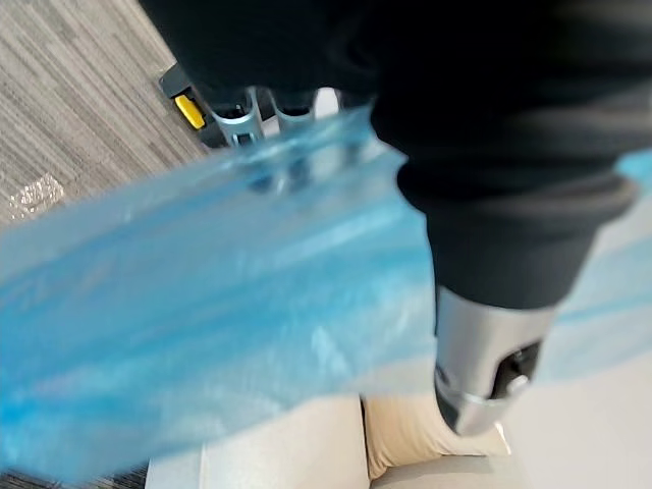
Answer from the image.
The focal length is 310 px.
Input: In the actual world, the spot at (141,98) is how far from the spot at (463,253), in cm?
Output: 130.7
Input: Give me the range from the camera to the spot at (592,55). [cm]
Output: 3.8
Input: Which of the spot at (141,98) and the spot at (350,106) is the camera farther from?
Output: spot at (141,98)
